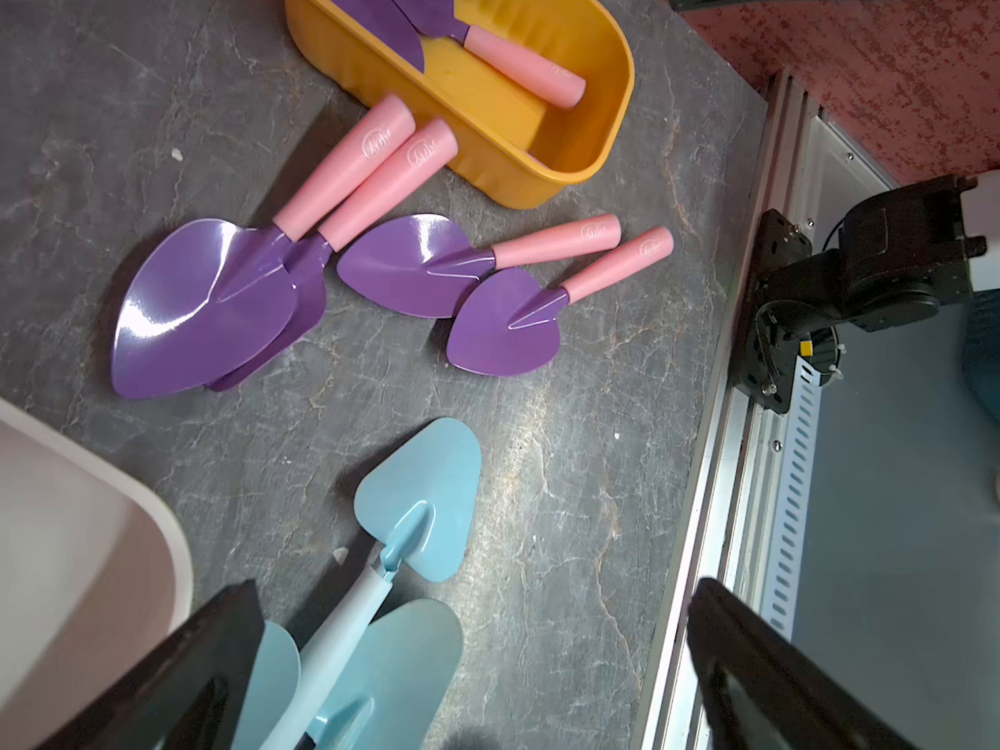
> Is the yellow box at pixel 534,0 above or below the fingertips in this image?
above
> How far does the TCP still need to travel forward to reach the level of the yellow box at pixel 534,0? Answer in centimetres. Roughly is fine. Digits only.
37
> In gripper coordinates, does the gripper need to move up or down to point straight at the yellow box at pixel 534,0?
up
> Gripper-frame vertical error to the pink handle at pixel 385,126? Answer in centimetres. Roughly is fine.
8 up
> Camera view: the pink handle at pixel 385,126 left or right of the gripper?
left
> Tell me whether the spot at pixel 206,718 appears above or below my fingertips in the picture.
below
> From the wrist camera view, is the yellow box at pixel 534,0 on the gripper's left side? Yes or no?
no
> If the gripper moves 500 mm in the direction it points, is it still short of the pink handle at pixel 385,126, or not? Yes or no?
no
